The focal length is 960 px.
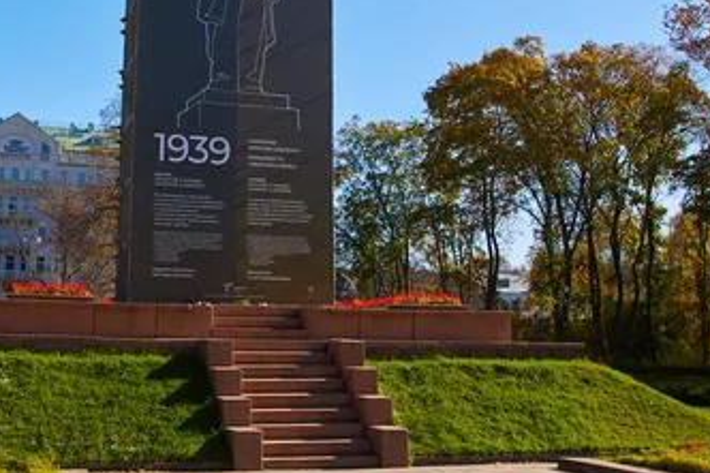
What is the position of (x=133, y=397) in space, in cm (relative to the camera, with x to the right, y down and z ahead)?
(-314, 228, 1345)

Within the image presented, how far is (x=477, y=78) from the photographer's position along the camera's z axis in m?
35.8

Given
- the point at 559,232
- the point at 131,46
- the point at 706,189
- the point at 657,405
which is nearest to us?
the point at 657,405

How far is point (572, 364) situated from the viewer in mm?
17204

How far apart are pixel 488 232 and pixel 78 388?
101ft

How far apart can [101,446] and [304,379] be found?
3.77 m

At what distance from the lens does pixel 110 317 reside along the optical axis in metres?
15.3

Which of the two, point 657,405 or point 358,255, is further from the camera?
point 358,255

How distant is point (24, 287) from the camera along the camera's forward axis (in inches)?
632

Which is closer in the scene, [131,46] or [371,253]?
[131,46]

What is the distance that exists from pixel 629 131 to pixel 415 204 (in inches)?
570

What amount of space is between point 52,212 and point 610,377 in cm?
4192

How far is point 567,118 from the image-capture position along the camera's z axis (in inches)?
1376

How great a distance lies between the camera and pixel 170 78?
1864 centimetres

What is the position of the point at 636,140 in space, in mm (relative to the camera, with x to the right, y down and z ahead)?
(10058, -3509, 35668)

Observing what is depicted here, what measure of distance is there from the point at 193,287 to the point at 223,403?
16.9 feet

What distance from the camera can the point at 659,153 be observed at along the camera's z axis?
1403 inches

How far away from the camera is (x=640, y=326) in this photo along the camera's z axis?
43394 millimetres

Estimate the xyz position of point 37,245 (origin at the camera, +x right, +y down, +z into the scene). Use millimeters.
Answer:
(-24379, 717, 71592)

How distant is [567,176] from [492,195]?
564cm

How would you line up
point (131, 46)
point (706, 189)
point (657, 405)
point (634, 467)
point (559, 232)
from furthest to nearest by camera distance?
point (559, 232), point (706, 189), point (131, 46), point (657, 405), point (634, 467)

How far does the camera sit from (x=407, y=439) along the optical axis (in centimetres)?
1348

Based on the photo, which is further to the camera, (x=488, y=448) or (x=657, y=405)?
(x=657, y=405)
